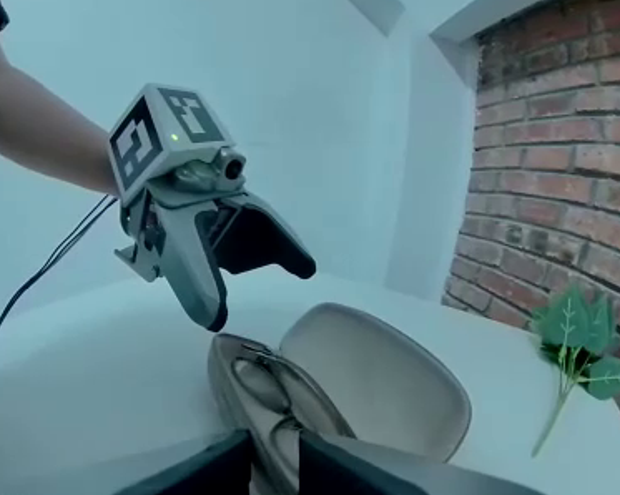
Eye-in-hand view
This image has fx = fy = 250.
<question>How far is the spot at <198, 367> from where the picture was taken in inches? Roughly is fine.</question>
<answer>about 8 in</answer>
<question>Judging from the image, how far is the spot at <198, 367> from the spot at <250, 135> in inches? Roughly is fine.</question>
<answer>about 26 in</answer>
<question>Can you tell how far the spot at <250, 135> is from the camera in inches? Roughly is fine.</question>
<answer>about 28 in</answer>
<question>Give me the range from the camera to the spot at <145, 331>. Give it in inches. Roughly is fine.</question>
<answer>about 10 in</answer>
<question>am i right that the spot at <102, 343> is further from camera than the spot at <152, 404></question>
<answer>yes</answer>
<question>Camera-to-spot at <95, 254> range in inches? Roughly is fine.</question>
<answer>about 22 in</answer>
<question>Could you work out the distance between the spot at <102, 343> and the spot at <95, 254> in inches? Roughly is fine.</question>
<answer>about 21 in</answer>
